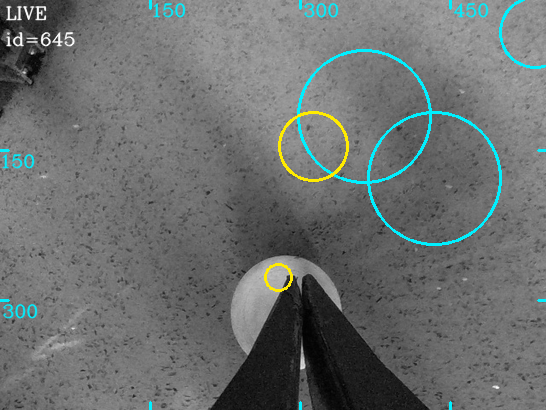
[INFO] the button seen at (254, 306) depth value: 11.4 cm
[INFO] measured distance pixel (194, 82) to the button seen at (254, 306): 16.2 cm
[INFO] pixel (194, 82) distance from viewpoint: 22.0 cm
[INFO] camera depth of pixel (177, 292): 18.6 cm
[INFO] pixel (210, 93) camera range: 21.7 cm
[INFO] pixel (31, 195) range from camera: 20.8 cm
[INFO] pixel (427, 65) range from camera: 21.5 cm
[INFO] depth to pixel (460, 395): 16.2 cm
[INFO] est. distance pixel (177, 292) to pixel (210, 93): 12.4 cm
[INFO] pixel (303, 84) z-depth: 21.4 cm
